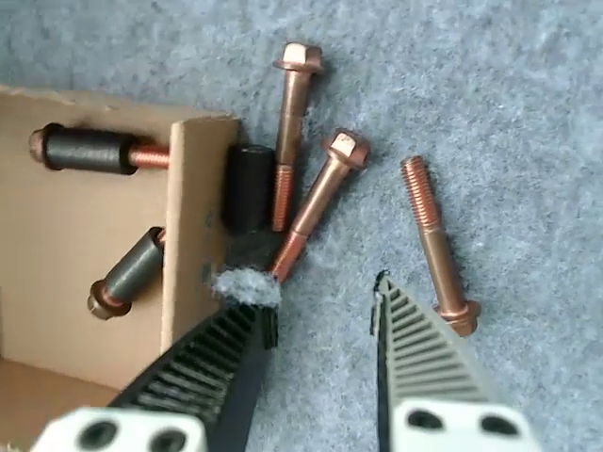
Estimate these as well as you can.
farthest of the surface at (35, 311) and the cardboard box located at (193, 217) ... the surface at (35, 311)
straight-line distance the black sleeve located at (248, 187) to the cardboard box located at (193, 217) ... 2.9 centimeters
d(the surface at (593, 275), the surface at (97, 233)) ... 21.8 centimeters
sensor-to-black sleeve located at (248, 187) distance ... 17.1 centimeters
